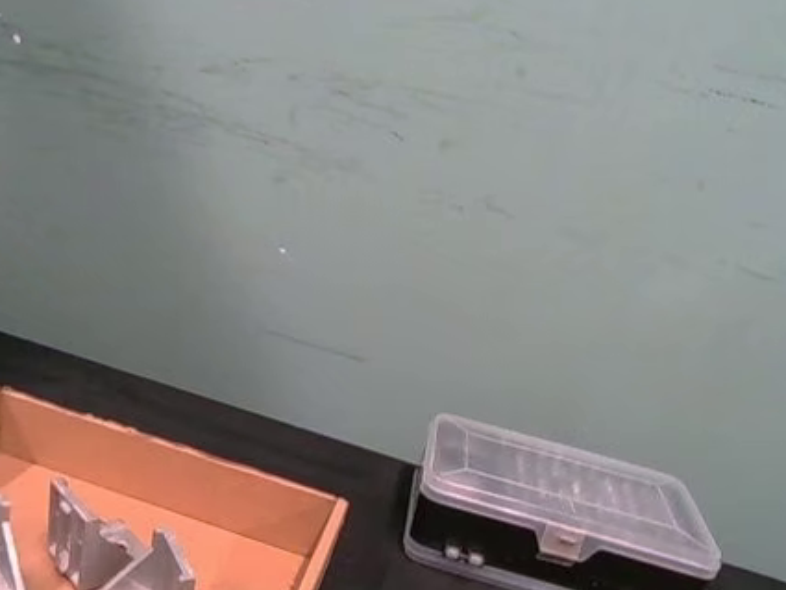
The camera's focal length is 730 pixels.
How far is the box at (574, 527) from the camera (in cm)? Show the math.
True size ≈ 15.8 cm
Edge pixels: (414, 481), (718, 569)
Apparent size = √((718 - 414)² + (569 - 481)²) = 316 px
Distance from the camera = focal length × true size / apparent size = 730 × 15.8 / 316 = 36.5 cm
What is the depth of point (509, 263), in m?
0.67
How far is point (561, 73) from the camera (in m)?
0.60
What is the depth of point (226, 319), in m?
0.78
